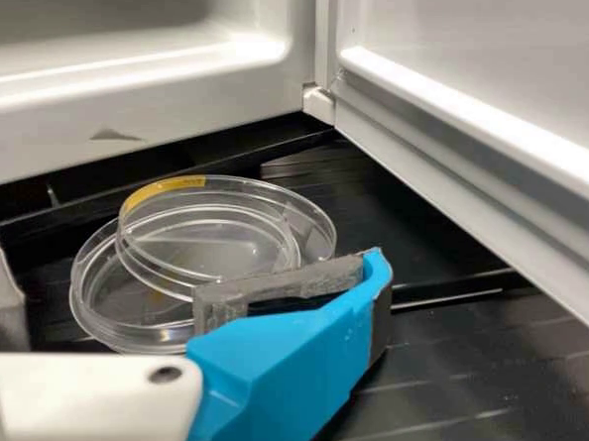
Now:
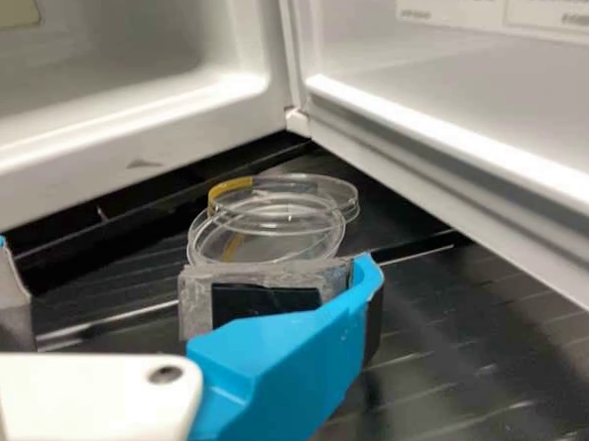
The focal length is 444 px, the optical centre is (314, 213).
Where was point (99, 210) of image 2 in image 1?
[50, 190]
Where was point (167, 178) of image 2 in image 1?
[145, 157]
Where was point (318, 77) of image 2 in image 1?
[358, 50]
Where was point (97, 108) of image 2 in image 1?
[66, 55]
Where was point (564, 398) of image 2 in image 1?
out of view
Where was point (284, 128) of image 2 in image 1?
[299, 110]
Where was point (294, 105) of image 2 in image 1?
[316, 83]
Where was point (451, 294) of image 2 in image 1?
[511, 374]
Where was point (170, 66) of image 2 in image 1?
[168, 15]
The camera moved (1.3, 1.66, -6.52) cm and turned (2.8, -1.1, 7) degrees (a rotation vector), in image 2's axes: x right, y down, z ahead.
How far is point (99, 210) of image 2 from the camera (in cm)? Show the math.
Same point in image 1: (50, 190)
Lens distortion: small
With the camera's turn undone = (50, 190) rotated by (-2.8, 1.1, -7) degrees = (62, 243)
Parallax in x = 62 − 99 = -37 px
Pixels from centre = 62 − 314 = -252 px
Depth = (focal length × move right − pixels from centre × move ahead) / parallax = (444 × 1.3 − (-252) × (-6.52)) / (-37) = (577.2 − 1643.04) / (-37) = -1065.84 / (-37) = 28.8 cm
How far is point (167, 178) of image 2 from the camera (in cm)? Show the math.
Same point in image 1: (145, 157)
Lens distortion: small
With the camera's turn undone = (145, 157) rotated by (-2.8, 1.1, -7) degrees = (151, 199)
Parallax in y = 199 − 178 = 21 px
Pixels from centre = 199 − 213 = -14 px
Depth = (focal length × move down − pixels from centre × move ahead) / parallax = (444 × 1.66 − (-14) × (-6.52)) / 21 = (737.04 − 91.28) / 21 = 645.76 / 21 = 30.8 cm
